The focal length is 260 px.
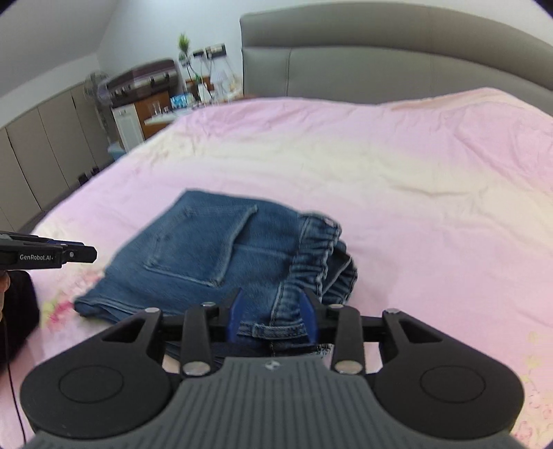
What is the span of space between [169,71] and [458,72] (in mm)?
1794

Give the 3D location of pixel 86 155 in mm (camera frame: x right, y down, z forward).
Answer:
(-2165, -869, 2273)

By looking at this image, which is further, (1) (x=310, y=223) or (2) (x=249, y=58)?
(2) (x=249, y=58)

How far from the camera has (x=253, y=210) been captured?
0.320 meters

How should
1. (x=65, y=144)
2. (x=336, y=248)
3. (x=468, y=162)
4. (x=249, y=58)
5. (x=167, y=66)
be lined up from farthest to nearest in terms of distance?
(x=65, y=144), (x=167, y=66), (x=249, y=58), (x=468, y=162), (x=336, y=248)

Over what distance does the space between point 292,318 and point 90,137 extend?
3149mm

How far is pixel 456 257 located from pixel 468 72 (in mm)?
830

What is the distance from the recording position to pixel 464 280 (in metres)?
0.246

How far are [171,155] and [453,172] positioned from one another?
0.701 m

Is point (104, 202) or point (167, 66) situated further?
point (167, 66)

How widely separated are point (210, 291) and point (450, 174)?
0.471 meters

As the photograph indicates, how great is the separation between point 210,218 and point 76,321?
0.259m

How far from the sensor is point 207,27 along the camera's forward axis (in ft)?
4.044

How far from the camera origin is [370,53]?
0.781m

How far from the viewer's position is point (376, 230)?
33.6cm

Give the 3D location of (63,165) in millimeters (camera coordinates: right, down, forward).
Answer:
(-2370, -739, 2076)

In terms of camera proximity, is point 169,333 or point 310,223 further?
point 310,223

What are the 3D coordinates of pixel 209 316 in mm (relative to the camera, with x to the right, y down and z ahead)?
(-24, 32, 90)

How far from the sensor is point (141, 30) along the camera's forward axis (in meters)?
1.445

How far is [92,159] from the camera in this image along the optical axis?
7.701 ft

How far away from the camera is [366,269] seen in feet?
0.955

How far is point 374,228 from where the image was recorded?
34.0cm

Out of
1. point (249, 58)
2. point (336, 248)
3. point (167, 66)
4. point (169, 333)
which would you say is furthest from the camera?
point (167, 66)
